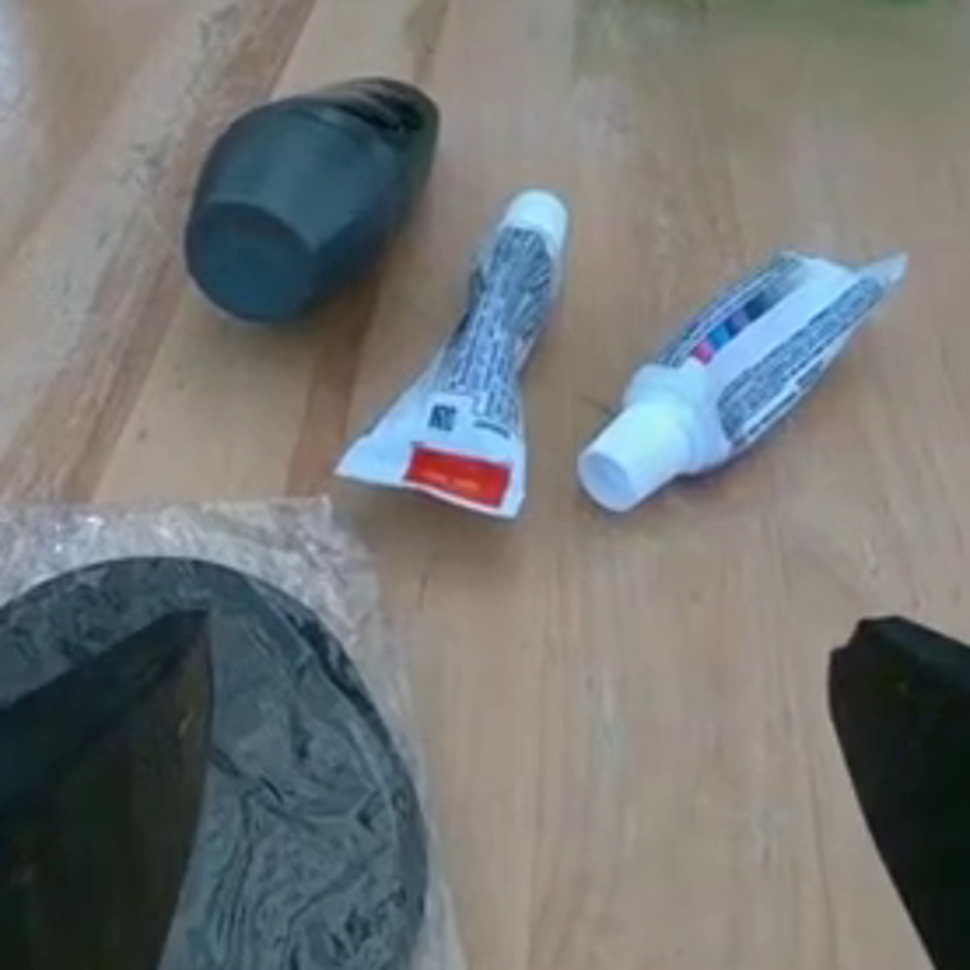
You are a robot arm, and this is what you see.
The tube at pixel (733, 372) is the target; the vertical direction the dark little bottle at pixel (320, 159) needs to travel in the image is down.
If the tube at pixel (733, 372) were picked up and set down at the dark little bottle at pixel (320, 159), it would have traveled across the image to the left.
